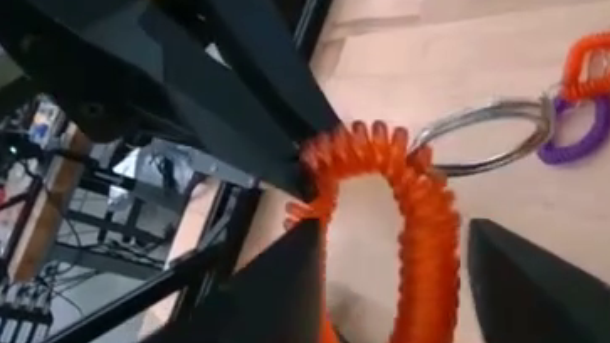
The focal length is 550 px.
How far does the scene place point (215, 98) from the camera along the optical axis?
0.405 ft

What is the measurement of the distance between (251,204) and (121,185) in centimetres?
275.8

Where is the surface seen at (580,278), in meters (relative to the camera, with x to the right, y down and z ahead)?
(0.039, 0.015, 0.076)

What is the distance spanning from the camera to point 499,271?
0.087 meters

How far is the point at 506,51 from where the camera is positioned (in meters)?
0.387

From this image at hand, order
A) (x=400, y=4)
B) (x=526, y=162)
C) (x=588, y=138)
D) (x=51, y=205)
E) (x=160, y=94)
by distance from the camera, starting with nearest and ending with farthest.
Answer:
(x=160, y=94) < (x=588, y=138) < (x=526, y=162) < (x=400, y=4) < (x=51, y=205)

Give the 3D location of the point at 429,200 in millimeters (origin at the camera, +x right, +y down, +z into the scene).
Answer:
(25, 6, 109)

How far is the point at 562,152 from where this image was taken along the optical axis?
31.9 cm

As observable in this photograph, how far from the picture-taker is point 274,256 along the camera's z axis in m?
0.087

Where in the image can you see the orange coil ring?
(394, 278)

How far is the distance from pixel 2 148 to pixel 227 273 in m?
0.460

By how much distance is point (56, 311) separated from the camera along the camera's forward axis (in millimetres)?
1885

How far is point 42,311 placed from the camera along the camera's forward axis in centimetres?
183.8

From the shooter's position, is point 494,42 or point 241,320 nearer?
point 241,320

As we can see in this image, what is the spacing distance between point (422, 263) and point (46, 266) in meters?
1.913

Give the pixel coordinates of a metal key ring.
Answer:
[483,131]

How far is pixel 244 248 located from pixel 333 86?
0.655ft

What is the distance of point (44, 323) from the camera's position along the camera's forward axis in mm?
1840

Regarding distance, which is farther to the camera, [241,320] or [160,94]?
[160,94]
